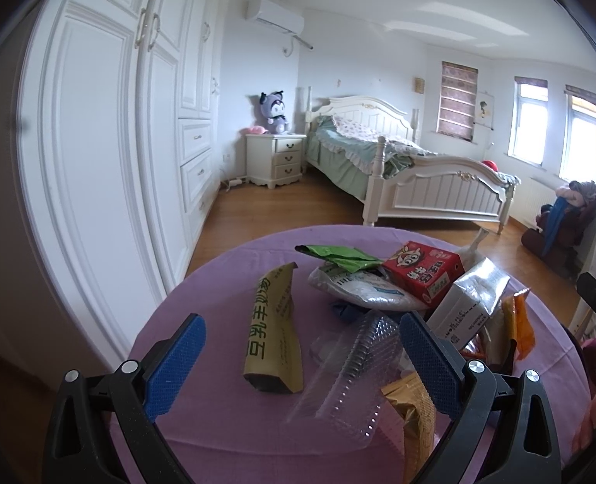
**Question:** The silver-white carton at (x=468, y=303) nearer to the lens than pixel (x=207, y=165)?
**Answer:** Yes.

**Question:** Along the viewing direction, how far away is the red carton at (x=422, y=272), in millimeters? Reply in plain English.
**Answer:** The picture puts the red carton at (x=422, y=272) at a depth of 219 mm.

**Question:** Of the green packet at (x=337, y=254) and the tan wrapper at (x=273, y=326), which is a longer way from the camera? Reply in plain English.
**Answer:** Measured from the camera, the farther of the green packet at (x=337, y=254) and the tan wrapper at (x=273, y=326) is the green packet.

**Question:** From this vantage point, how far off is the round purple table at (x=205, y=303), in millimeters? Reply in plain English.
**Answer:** The round purple table at (x=205, y=303) appears at a camera distance of 239 mm.

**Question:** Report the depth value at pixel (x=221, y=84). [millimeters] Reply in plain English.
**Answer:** The camera is separated from pixel (x=221, y=84) by 2022 mm.

